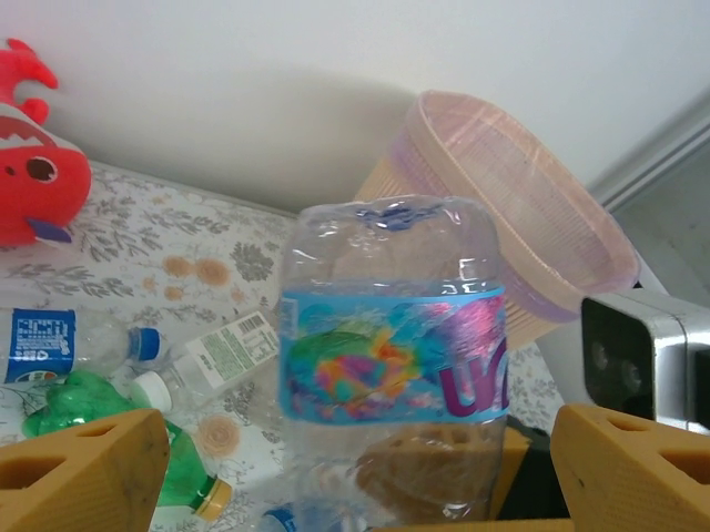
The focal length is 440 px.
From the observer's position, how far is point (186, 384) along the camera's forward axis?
0.401 meters

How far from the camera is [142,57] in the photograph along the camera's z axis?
0.482 m

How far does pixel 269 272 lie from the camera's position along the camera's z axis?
1.890ft

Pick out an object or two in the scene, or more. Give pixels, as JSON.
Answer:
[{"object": "blue-labelled bottle", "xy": [389, 366]}]

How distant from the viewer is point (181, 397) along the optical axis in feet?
1.330

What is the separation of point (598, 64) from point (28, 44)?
27.13 inches

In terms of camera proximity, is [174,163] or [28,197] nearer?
[28,197]

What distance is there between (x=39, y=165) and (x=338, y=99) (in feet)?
1.122

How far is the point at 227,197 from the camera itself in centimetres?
61.6

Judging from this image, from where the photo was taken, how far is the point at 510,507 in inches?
6.46

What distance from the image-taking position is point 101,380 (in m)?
0.348

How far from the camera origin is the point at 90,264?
17.71 inches

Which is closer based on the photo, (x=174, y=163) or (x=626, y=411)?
(x=626, y=411)

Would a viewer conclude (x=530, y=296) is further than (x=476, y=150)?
No

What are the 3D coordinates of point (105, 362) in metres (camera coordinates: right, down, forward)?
(-0.205, 0.081, 0.364)

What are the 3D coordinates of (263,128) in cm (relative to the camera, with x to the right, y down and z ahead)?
(-11.6, -18.5, 58.1)

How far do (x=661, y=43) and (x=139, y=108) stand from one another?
0.681 meters

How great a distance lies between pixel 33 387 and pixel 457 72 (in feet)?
1.869
